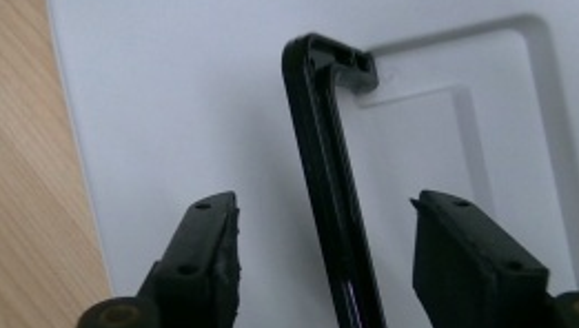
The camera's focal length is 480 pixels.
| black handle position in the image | (333, 229) |
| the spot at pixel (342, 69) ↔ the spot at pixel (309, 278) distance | 6.1 centimeters. |
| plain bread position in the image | Can't see any plain bread. |
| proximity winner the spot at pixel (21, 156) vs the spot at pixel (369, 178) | The spot at pixel (369, 178). |
